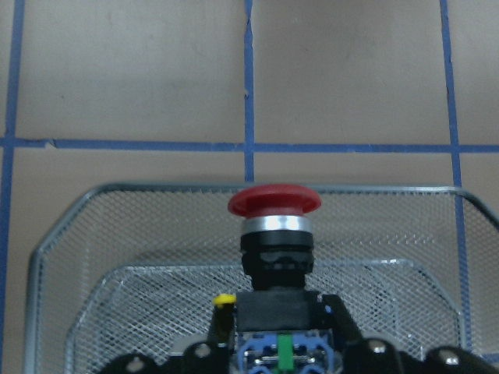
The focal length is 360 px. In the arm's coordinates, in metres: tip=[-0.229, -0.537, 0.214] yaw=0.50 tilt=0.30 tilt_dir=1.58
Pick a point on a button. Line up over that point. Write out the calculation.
Button: pixel (275, 233)
Spot straight below the gripper: (277, 317)
Error right in the image ≈ -0.002 m
Error up in the image ≈ 0.036 m
Image right, in the arm's axes = (cos(yaw), sin(yaw)) = (cos(0.50), sin(0.50)) = (0.878, 0.479)
Image up, in the arm's axes = (-sin(yaw), cos(yaw)) = (-0.479, 0.878)
Move = error right × image right + error up × image up = -0.002 × (0.878, 0.479) + 0.036 × (-0.479, 0.878) = (-0.019, 0.031) m
Target = tip + move = (-0.229, -0.537) + (-0.019, 0.031) = (-0.248, -0.506) m
Length of the move = √((-0.019)² + 0.031²) = 0.036 m
Lined up before moving (within 0.02 m)? 0.036 ≥ 0.02, so no
